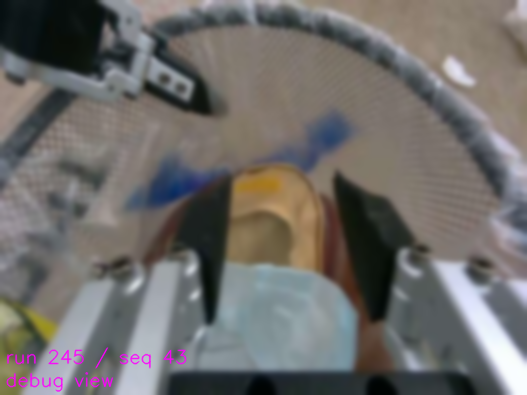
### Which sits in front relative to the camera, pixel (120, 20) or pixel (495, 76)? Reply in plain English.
Pixel (120, 20) is the nearer one.

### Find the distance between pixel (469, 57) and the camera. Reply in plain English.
Looks like 908mm.

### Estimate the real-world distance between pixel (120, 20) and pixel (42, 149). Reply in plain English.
Around 67mm.

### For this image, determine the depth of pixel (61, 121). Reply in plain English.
About 145mm from the camera.

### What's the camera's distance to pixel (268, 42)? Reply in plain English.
I'd estimate 158mm.

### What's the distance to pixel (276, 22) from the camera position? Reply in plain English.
Close to 150mm.

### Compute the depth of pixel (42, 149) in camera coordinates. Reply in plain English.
The camera is 140mm from pixel (42, 149).

